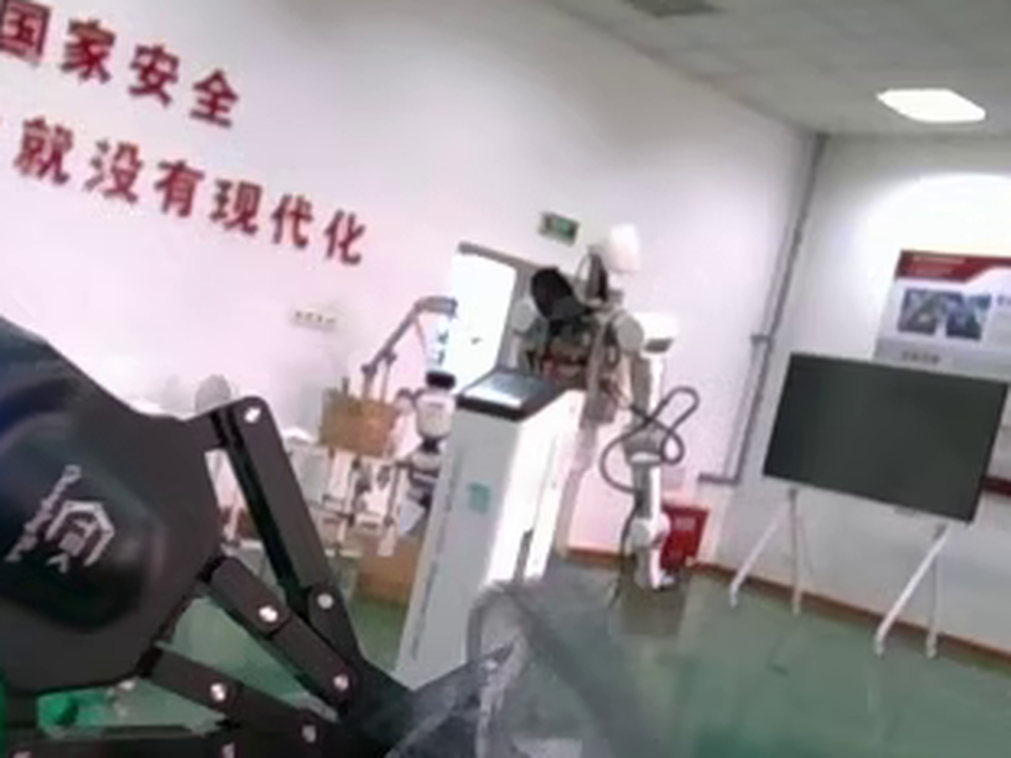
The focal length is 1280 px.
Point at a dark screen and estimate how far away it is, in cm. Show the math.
Position in the image: (876, 440)
Edges: (763, 467), (971, 521)
Span in the image = √((971 - 763)² + (521 - 467)²) = 215 px
Real span ≈ 118.5 cm
Depth = focal length · real span / span in the image = 1280 · 118.5 / 215 = 705.5 cm
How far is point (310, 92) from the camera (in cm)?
635.0
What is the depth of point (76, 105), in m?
5.81
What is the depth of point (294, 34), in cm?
622.5
